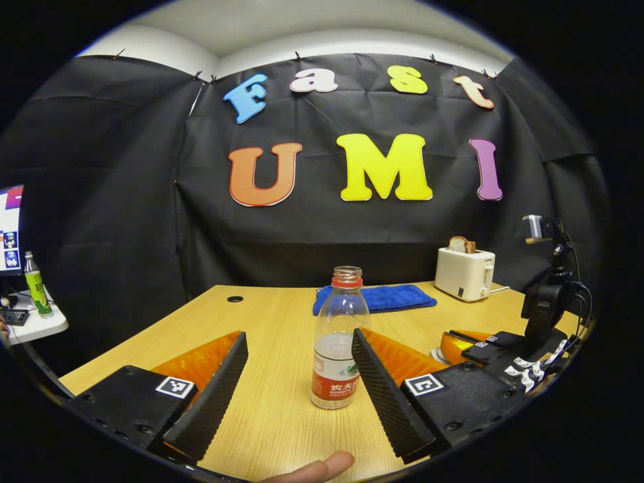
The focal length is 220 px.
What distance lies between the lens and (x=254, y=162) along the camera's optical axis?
737mm

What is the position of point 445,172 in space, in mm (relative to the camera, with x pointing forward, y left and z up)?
(693, -482, 304)

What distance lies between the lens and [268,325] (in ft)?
1.439

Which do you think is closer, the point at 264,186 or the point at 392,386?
the point at 392,386

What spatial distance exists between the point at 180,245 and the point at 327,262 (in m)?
0.599

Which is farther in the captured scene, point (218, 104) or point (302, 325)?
point (218, 104)

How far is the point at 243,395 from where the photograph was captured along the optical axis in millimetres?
206

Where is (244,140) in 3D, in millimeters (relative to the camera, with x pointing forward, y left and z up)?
(742, 304, 471)

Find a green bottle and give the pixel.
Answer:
[36, 283]

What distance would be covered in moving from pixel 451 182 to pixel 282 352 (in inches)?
32.73

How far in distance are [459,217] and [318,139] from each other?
62.7 cm

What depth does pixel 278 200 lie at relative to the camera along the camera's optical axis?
73.1 cm

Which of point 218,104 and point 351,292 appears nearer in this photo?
point 351,292

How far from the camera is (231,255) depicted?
2.452 ft

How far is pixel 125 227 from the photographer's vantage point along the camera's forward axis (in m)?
0.521

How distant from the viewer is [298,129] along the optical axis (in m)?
0.724

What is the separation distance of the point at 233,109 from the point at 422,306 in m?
1.151

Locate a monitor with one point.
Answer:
[1,231]

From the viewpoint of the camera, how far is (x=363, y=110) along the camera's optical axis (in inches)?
27.28
